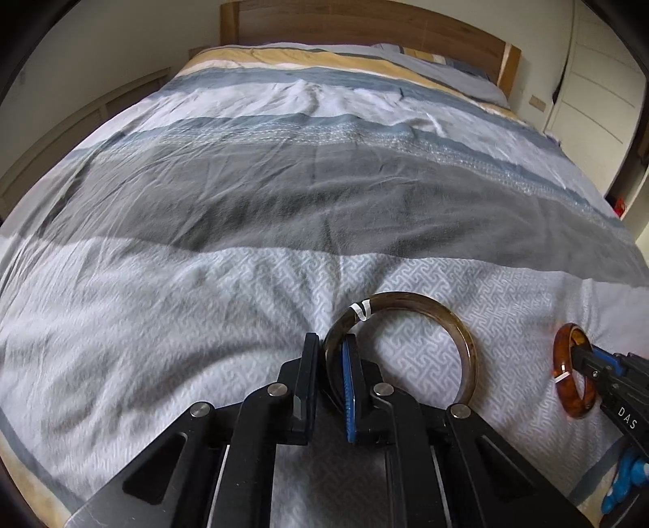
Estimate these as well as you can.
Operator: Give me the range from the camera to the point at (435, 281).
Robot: Its depth is about 14 centimetres.
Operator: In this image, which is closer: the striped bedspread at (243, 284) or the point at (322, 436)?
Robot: The point at (322, 436), it seems.
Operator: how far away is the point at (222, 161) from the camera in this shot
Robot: That's 20 centimetres.
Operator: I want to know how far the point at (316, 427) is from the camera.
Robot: Roughly 9 centimetres from the viewpoint.
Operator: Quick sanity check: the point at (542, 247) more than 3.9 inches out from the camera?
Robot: Yes.
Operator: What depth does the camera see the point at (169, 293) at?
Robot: It's roughly 12 centimetres from the lens.
